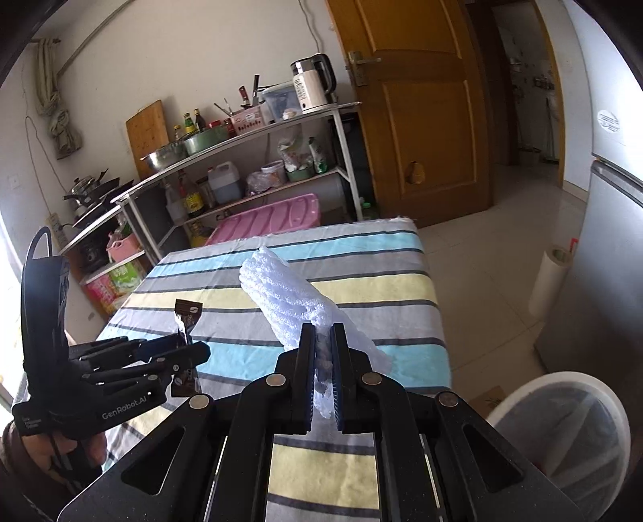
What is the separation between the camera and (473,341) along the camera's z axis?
687mm

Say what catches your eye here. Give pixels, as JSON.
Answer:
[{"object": "white round bin", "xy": [563, 433]}, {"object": "white foam mesh fruit sleeve", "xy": [289, 304]}]

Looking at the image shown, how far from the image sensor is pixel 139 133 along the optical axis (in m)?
1.019

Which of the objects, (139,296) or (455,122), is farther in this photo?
(455,122)

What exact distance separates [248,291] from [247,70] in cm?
143.6

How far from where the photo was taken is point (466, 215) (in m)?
1.288

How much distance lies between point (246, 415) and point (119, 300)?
1700 millimetres

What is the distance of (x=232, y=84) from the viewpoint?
1019 millimetres

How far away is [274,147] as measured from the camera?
50.14 inches

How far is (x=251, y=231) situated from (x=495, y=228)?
128.9cm

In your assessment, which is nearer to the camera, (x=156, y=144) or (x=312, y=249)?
(x=312, y=249)

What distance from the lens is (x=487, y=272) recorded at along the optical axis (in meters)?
0.902

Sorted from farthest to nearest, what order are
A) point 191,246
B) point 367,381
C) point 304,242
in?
point 191,246 > point 304,242 > point 367,381

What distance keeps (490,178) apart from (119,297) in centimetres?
242.6

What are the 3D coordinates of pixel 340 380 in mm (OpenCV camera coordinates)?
(7, 39, 81)

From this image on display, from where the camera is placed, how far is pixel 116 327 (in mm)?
357

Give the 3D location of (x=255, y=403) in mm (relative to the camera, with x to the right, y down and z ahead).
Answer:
(-19, 40, 66)

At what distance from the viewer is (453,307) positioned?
828 mm
